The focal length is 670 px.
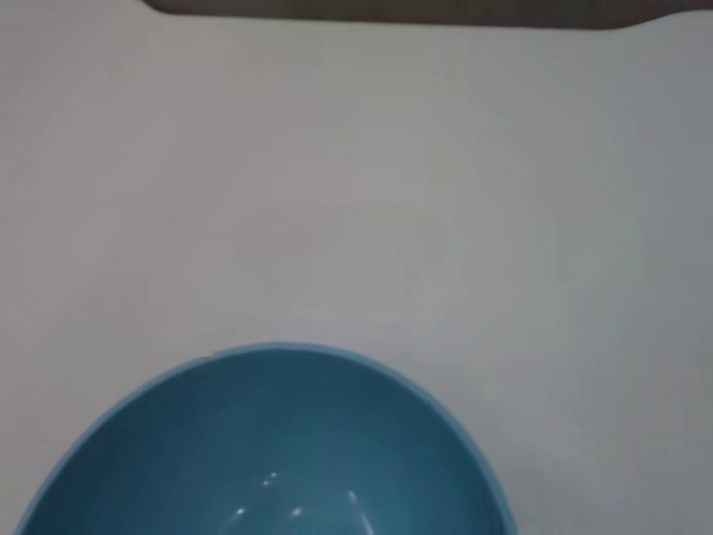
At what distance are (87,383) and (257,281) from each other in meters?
0.093

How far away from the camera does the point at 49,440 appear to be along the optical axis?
1.000 ft

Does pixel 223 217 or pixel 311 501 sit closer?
pixel 311 501

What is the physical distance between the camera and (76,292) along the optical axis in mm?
359

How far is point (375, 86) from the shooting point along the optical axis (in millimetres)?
427

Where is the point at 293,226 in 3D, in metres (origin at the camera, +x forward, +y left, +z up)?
(0.363, 0.038, 0.023)

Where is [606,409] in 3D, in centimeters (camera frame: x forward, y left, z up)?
(27.4, -9.8, -5.7)

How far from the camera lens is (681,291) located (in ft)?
0.994

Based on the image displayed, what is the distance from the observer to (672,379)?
278 mm

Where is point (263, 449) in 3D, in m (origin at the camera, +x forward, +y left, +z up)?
(0.268, 0.040, -0.072)

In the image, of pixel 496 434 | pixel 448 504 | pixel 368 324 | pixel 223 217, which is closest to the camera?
pixel 448 504

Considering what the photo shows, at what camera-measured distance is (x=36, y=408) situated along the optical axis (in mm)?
317

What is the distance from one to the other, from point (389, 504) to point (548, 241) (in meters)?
0.149

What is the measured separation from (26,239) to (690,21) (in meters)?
0.415

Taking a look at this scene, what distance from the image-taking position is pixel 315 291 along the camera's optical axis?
33.4cm

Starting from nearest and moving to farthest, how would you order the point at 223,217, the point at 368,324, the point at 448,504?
the point at 448,504
the point at 368,324
the point at 223,217

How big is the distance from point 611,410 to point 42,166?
362 mm

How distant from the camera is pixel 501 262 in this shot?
32.8 centimetres

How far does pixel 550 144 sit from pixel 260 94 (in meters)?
0.190

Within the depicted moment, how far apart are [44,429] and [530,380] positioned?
0.219 meters

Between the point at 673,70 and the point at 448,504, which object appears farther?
the point at 673,70

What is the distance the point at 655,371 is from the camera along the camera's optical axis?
0.281 m

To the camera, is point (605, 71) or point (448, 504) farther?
point (605, 71)
